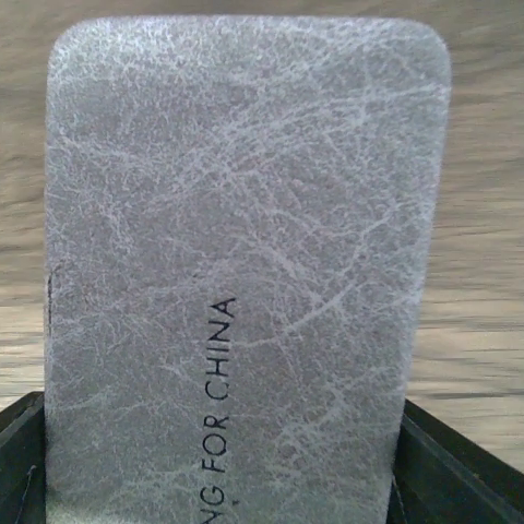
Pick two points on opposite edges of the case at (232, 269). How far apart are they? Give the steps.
Physical size ≈ 6.7 cm
Opposite edges: (46, 268), (425, 271)
Apparent size = √((425 - 46)² + (271 - 268)²) = 379 px
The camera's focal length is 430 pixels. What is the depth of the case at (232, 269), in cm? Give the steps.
Distance = focal length × physical size / apparent size = 430 × 6.7 / 379 = 7.6 cm
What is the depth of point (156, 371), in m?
0.078
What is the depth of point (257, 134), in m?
0.069
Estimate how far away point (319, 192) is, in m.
0.070
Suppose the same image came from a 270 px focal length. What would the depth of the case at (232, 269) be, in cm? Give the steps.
Distance = focal length × physical size / apparent size = 270 × 6.7 / 379 = 4.8 cm
